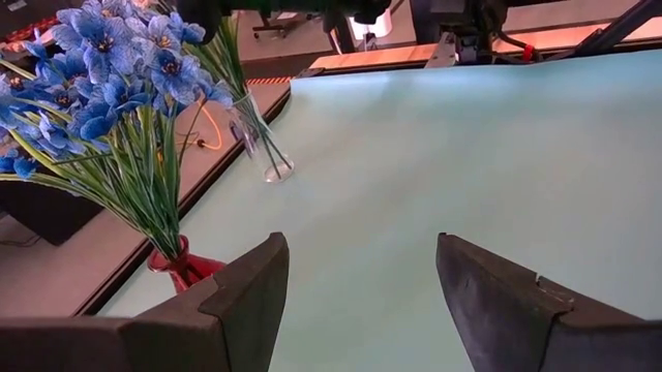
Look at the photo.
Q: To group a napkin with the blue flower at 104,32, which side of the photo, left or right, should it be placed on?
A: left
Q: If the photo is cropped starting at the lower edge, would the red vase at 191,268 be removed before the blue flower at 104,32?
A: yes
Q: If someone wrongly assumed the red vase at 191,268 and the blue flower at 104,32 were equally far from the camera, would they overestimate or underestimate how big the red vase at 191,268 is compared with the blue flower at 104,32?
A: underestimate
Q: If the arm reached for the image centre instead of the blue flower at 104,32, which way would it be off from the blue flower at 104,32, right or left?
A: right
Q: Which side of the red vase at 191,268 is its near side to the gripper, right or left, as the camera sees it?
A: right
